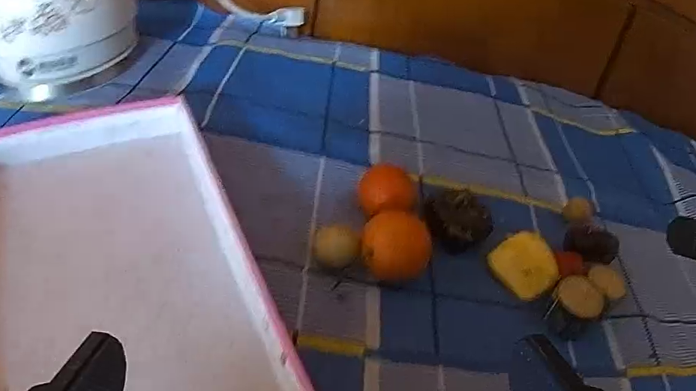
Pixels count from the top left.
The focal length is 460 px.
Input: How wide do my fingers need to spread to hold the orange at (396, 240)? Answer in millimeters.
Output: 40
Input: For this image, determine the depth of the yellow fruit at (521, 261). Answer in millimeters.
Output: 275
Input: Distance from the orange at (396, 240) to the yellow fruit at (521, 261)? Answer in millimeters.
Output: 92
